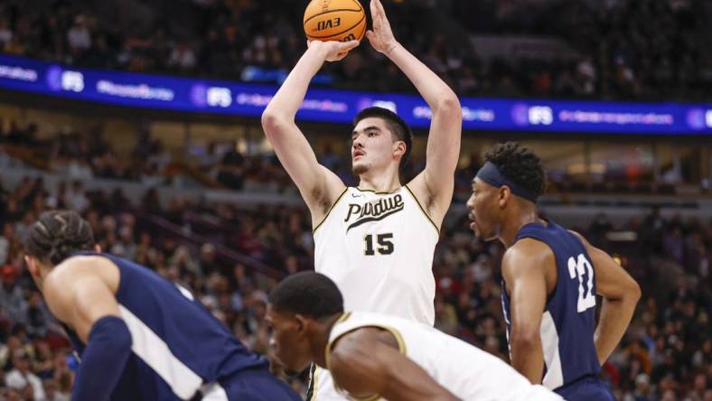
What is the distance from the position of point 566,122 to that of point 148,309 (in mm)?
44771

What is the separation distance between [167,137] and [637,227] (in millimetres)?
11996

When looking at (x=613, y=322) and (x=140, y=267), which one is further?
(x=613, y=322)

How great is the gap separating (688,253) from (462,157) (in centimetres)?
1182

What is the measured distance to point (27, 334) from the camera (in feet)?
87.5

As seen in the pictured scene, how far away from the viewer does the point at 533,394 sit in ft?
22.4

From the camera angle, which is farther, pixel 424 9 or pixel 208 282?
pixel 424 9

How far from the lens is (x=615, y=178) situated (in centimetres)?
5659

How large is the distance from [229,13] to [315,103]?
14.5ft

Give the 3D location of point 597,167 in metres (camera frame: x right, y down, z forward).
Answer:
(6.70, -0.91, 56.81)

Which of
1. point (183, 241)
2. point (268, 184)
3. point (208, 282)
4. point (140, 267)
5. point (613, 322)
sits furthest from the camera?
point (268, 184)

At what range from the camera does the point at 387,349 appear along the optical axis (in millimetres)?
6566

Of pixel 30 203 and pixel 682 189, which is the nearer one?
pixel 30 203

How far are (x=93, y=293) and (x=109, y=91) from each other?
3777cm

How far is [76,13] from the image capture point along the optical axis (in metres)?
45.3

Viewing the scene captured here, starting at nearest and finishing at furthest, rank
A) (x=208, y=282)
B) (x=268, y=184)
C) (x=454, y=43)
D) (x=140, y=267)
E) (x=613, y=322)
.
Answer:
1. (x=140, y=267)
2. (x=613, y=322)
3. (x=208, y=282)
4. (x=268, y=184)
5. (x=454, y=43)

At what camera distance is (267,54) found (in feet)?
161

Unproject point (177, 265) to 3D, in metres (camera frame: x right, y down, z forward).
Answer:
(-2.76, 1.00, 31.72)

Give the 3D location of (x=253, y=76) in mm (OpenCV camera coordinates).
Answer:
(-2422, -2934, 48437)

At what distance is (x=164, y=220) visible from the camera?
38094 millimetres

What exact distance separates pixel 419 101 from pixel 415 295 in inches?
1557

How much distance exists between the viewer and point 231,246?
3906 cm

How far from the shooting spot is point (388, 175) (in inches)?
432
